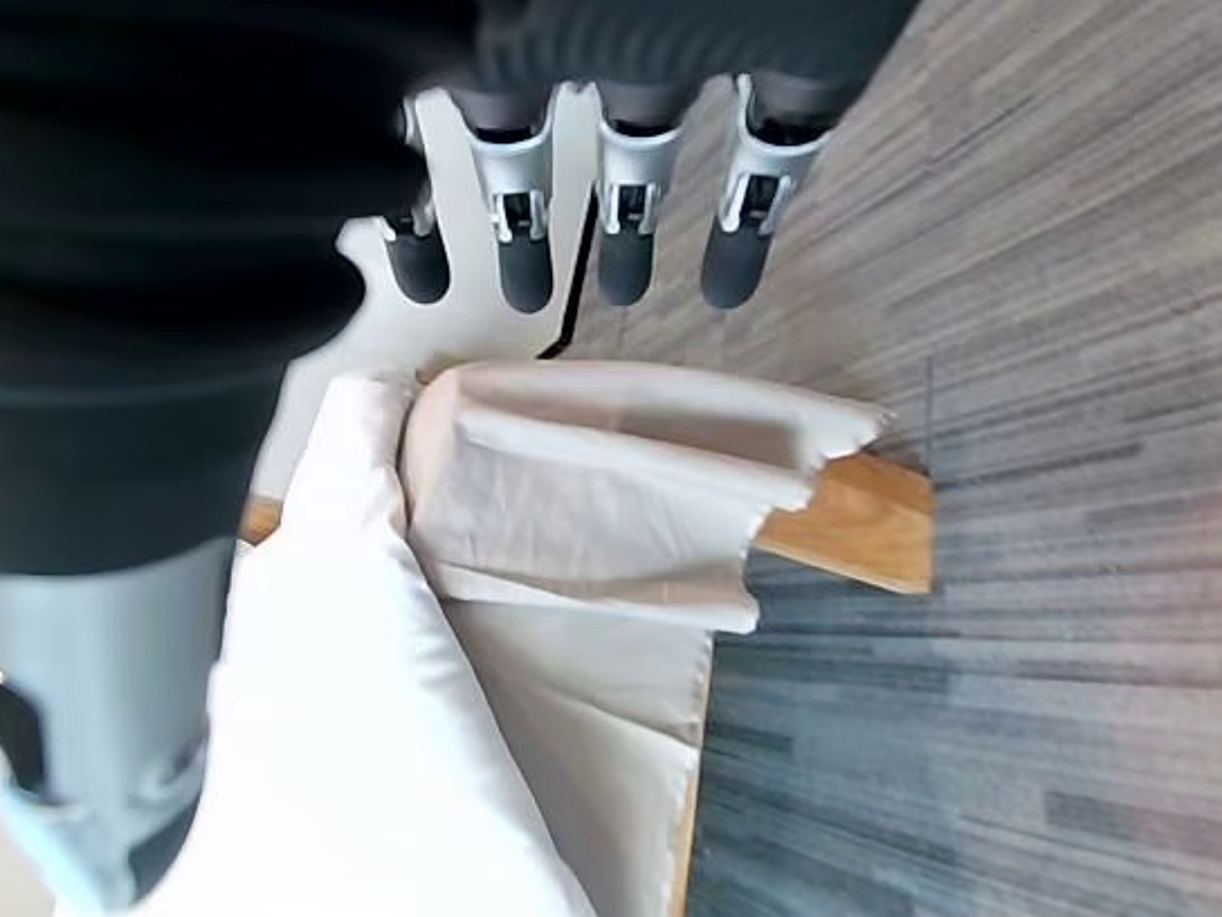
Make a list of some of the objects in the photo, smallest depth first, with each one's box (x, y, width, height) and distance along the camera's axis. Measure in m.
1. white cloth: [135, 378, 458, 539], 0.473 m
2. beige fabric: [402, 362, 481, 555], 0.561 m
3. wooden board: [755, 454, 177, 139], 0.669 m

